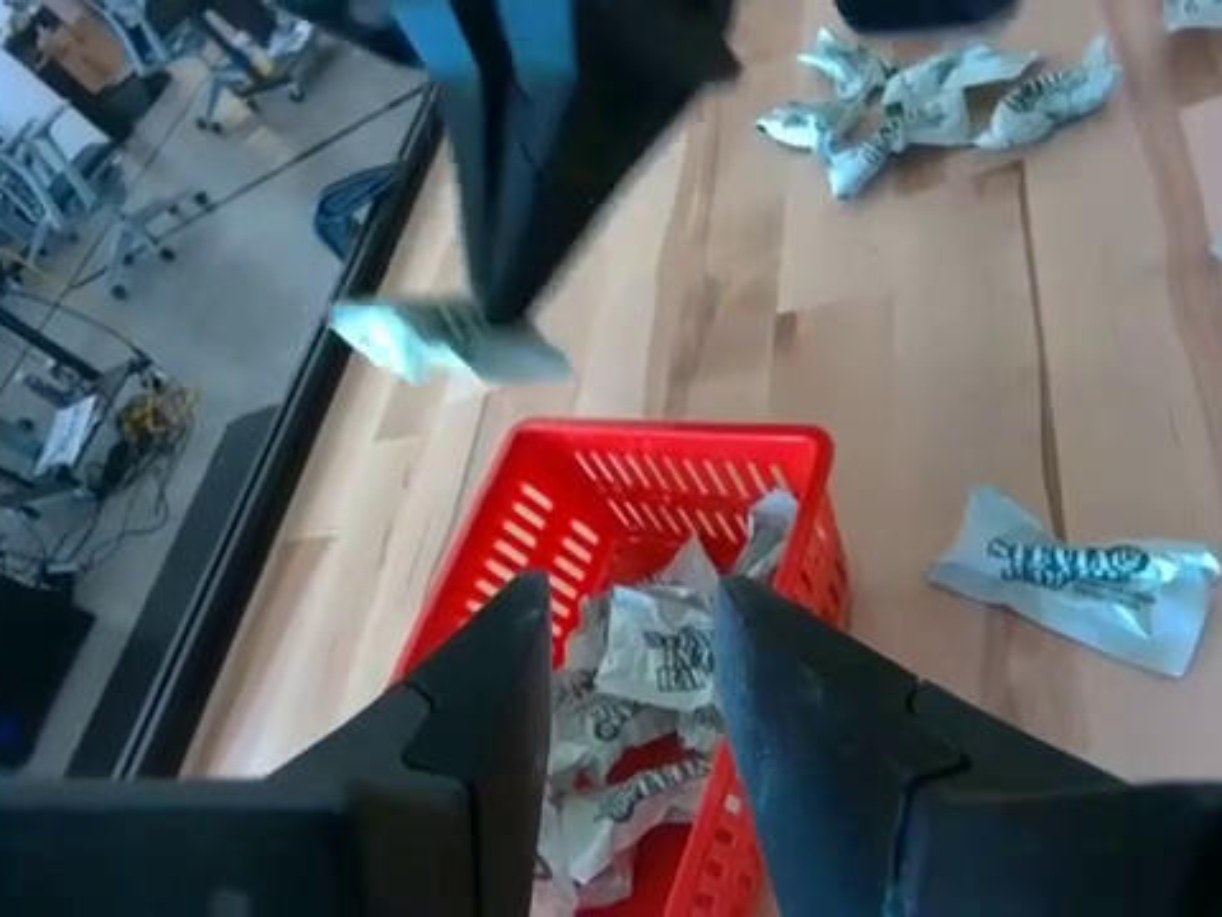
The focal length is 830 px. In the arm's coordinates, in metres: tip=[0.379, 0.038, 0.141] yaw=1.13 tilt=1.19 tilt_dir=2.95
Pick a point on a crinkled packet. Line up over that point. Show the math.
Crinkled packet: pixel (1121, 594)
Spot straight below the gripper: (903, 889)
Error right in the picture ~ 0.069 m
Error up in the picture ~ 0.051 m
Picture right, in the arm's axes = (cos(yaw), sin(yaw)) = (cos(1.13), sin(1.13)) = (0.427, 0.904)
Picture up, in the arm's axes = (-sin(yaw), cos(yaw)) = (-0.904, 0.427)
Move = error right * picture right + error up * picture up = 0.069 * (0.427, 0.904) + 0.051 * (-0.904, 0.427) = (-0.017, 0.084) m
Goal = tip + move = (0.379, 0.038) + (-0.017, 0.084) = (0.362, 0.122) m
Length of the move = sqrt((-0.017)**2 + 0.084**2) = 0.086 m
Lined up to begin with (within 0.02 m)? 0.086 >= 0.02, so no
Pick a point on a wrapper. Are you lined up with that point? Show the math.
Wrapper: pixel (413, 334)
Spot straight below the gripper: (903, 889)
Error right in the picture ~ -0.045 m
Error up in the picture ~ 0.085 m
Picture right, in the arm's axes = (cos(yaw), sin(yaw)) = (cos(1.13), sin(1.13)) = (0.427, 0.904)
Picture up, in the arm's axes = (-sin(yaw), cos(yaw)) = (-0.904, 0.427)
Move = error right * picture right + error up * picture up = -0.045 * (0.427, 0.904) + 0.085 * (-0.904, 0.427) = (-0.096, -0.004) m
Goal = tip + move = (0.379, 0.038) + (-0.096, -0.004) = (0.283, 0.034) m
Length of the move = sqrt((-0.096)**2 + (-0.004)**2) = 0.096 m
Lined up (within 0.02 m)? 0.096 >= 0.02, so no
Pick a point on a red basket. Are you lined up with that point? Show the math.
Red basket: pixel (599, 492)
Spot straight below the gripper: (903, 889)
Error right in the picture ~ -0.057 m
Error up in the picture ~ 0.126 m
Picture right, in the arm's axes = (cos(yaw), sin(yaw)) = (cos(1.13), sin(1.13)) = (0.427, 0.904)
Picture up, in the arm's axes = (-sin(yaw), cos(yaw)) = (-0.904, 0.427)
Move = error right * picture right + error up * picture up = -0.057 * (0.427, 0.904) + 0.126 * (-0.904, 0.427) = (-0.138, 0.002) m
Goal = tip + move = (0.379, 0.038) + (-0.138, 0.002) = (0.241, 0.040) m
Length of the move = sqrt((-0.138)**2 + 0.002**2) = 0.138 m
Lined up (within 0.02 m)? 0.138 >= 0.02, so no
